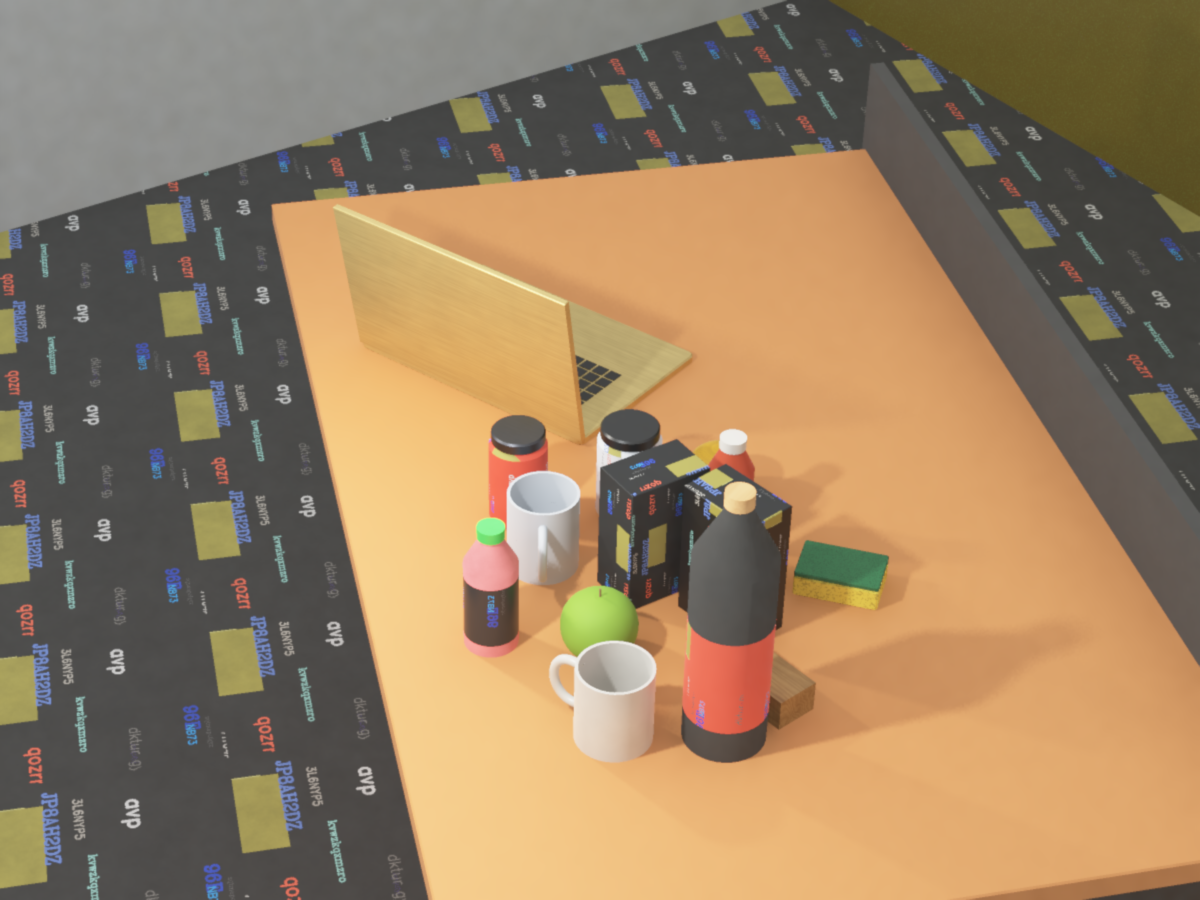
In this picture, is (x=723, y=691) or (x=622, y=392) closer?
(x=723, y=691)

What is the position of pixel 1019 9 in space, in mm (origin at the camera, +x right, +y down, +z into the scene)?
(927, -974, 5334)

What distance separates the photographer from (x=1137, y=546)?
8.877 ft

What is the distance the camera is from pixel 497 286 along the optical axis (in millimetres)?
2785

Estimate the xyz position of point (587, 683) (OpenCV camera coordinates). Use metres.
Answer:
(-0.013, 0.239, 2.469)

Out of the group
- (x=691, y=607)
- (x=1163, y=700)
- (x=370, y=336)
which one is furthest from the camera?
(x=370, y=336)

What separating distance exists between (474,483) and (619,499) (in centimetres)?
30.1

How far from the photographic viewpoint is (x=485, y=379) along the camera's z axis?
292.0 cm

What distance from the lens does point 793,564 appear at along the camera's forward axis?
2709mm

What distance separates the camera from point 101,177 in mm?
4996

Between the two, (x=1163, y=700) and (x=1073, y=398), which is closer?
(x=1163, y=700)

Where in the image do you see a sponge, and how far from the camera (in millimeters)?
(840, 574), 2645 millimeters

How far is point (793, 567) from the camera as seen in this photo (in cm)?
270.5

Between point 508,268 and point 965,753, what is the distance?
1050 millimetres

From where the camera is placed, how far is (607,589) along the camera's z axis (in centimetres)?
254.7

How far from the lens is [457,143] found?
5266 mm

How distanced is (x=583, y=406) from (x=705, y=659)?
62.5 centimetres

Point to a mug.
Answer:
[610,699]

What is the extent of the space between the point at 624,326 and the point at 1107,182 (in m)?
2.400
